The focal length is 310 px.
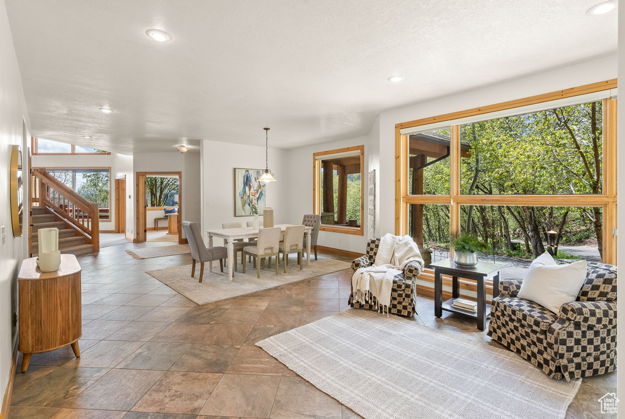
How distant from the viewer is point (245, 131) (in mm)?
6121

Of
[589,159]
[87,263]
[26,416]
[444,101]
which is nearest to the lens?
[26,416]

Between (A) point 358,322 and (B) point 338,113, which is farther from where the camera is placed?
(B) point 338,113

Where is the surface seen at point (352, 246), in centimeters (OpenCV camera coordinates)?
(90, 83, 708)

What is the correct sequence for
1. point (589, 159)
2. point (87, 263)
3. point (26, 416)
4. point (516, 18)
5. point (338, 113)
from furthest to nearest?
point (87, 263) → point (338, 113) → point (589, 159) → point (516, 18) → point (26, 416)

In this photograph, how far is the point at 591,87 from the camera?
3018 mm

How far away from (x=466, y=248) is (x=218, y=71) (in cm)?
316

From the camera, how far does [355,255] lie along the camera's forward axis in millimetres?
6965

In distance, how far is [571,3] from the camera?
209 centimetres

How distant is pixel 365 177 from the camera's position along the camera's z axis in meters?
6.77

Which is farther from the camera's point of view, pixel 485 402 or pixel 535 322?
pixel 535 322

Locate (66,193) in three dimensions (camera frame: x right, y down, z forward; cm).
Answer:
(-592, -37, 754)

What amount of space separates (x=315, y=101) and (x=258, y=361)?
319 centimetres

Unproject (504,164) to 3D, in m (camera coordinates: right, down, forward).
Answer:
(2.26, -0.53, 3.70)

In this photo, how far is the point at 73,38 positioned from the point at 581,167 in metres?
4.79

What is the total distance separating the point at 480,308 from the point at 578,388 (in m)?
1.01

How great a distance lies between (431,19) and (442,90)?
1.71m

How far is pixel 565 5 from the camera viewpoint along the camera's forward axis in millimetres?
2119

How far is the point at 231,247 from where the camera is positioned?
4.81 metres

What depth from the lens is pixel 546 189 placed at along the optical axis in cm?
338

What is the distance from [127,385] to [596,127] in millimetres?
4665

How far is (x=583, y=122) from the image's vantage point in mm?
3176

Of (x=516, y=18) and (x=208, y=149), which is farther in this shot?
(x=208, y=149)
